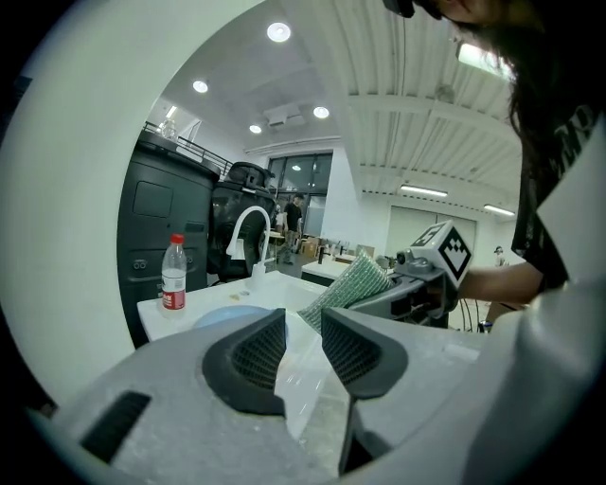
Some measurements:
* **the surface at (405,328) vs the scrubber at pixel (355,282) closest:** surface at (405,328)
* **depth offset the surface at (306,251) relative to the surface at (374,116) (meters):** 3.47
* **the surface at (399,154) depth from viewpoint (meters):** 2.32
